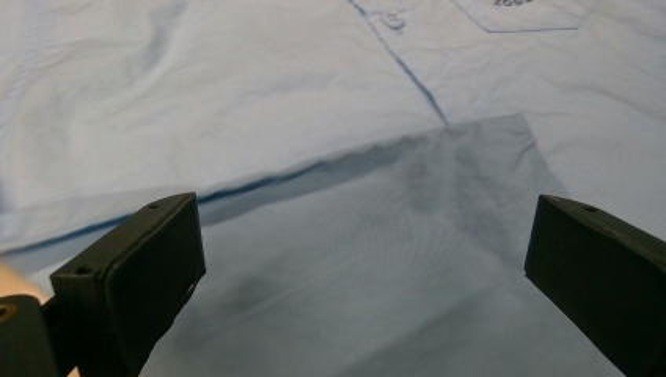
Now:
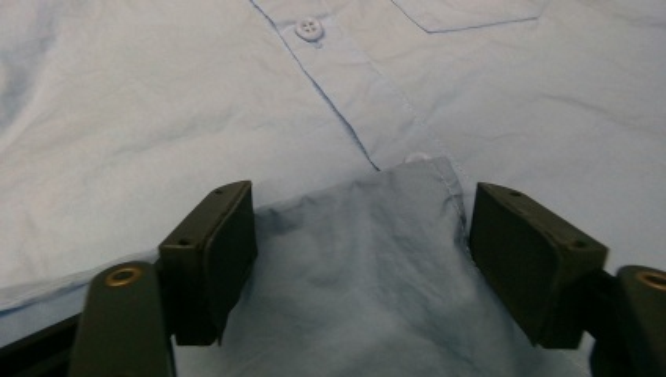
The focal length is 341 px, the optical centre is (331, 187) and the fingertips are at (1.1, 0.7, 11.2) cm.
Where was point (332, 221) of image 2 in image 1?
[425, 158]
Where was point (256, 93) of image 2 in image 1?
[353, 62]
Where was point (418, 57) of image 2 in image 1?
[481, 49]
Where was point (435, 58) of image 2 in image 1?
[495, 51]
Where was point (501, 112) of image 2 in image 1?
[549, 96]
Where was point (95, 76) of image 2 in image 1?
[220, 37]
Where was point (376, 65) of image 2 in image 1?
[447, 51]
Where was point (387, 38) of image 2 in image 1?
[454, 32]
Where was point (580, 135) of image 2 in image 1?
[612, 120]
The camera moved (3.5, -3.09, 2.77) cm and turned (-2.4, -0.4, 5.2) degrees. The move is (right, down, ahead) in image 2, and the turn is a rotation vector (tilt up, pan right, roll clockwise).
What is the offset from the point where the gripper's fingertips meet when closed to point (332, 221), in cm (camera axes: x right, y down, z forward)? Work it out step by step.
Match in image 1: (425, 158)
Lens distortion: small
Corrected for the turn = (425, 158) rotated by (2.4, 0.4, -5.2) degrees = (424, 135)
Shift in x = 424 - 332 = 92 px
Pixels from centre = 424 - 331 = 93 px
Depth = (focal length × move right - pixels from centre × move ahead) / shift = (341 × 3.5 - 93 × 2.77) / 92 = (1193.5 - 257.61) / 92 = 935.89 / 92 = 10.2 cm
Right of the camera = (x - centre x) × depth / focal length = (332 - 331) × 10.2 / 341 = 0.0 cm
Down from the camera = (y - centre y) × depth / focal length = (221 - 187) × 10.2 / 341 = 1.0 cm
Offset = (right, down, depth) - fingertips = (0.0, 1.0, 10.2) - (1.1, 0.7, 11.2) = (-1.1, 0.3, -1.0) cm
Between the fingers? yes
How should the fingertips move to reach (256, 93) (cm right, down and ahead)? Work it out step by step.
Match in image 1: (353, 62)
Lens distortion: small
Corrected for the turn = (353, 62) rotated by (2.4, 0.4, -5.2) degrees = (344, 44)
Shift in x = 344 - 256 = 88 px
Pixels from centre = 344 - 331 = 13 px
Depth = (focal length × move right - pixels from centre × move ahead) / shift = (341 × 3.5 - 13 × 2.77) / 88 = (1193.5 - 36.01) / 88 = 1157.49 / 88 = 13.2 cm
Right of the camera = (x - centre x) × depth / focal length = (256 - 331) × 13.2 / 341 = -2.9 cm
Down from the camera = (y - centre y) × depth / focal length = (93 - 187) × 13.2 / 341 = -3.6 cm
Offset = (right, down, depth) - fingertips = (-2.9, -3.6, 13.2) - (1.1, 0.7, 11.2) = (-4.0, -4.3, 2.0) cm
Between the fingers? no
